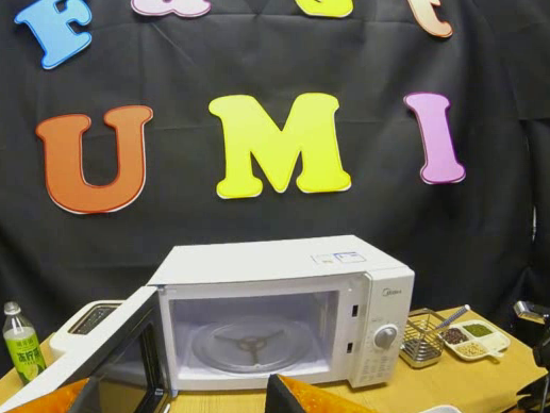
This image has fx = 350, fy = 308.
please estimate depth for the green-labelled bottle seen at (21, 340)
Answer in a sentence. The camera is separated from the green-labelled bottle seen at (21, 340) by 39.4 cm.
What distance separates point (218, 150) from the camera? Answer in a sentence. The camera sees point (218, 150) at a depth of 80.2 cm.
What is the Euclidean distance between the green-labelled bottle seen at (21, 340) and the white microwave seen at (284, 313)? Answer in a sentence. The segment joining the green-labelled bottle seen at (21, 340) and the white microwave seen at (284, 313) has a length of 49.2 cm.
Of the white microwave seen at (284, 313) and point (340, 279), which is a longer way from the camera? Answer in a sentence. Of the white microwave seen at (284, 313) and point (340, 279), the one sitting further away is the white microwave seen at (284, 313).
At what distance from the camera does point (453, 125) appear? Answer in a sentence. The distance between the camera and point (453, 125) comes out to 89.4 cm.
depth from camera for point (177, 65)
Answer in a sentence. In camera coordinates, point (177, 65) has a depth of 77.8 cm.
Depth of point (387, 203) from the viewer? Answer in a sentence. From the lens, point (387, 203) is about 86.7 cm away.
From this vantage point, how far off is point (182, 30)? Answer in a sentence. The distance between the lens and point (182, 30) is 77.8 cm.
